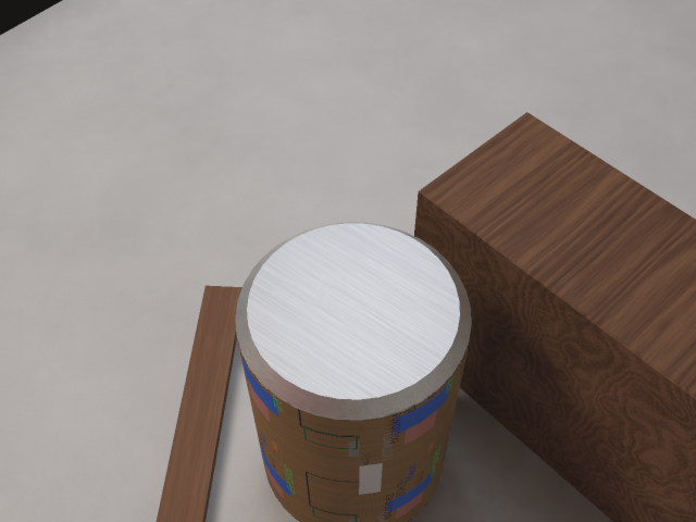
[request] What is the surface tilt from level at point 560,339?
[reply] about 90°
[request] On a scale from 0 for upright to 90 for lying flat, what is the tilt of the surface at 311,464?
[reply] about 0°
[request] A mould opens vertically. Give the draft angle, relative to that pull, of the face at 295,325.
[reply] about 90°
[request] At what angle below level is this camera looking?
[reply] about 52°
